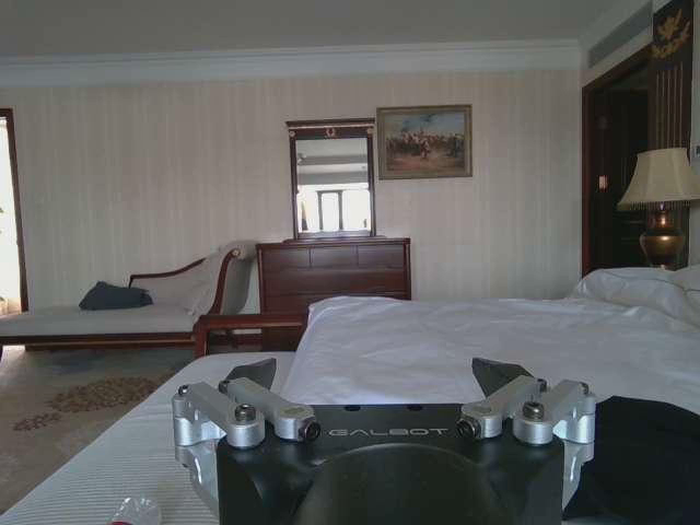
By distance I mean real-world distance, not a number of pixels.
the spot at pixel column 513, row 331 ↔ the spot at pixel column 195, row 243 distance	10 ft
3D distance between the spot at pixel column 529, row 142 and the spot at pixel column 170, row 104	10 ft
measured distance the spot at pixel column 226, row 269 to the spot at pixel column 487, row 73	9 ft
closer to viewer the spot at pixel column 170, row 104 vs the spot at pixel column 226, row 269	the spot at pixel column 226, row 269
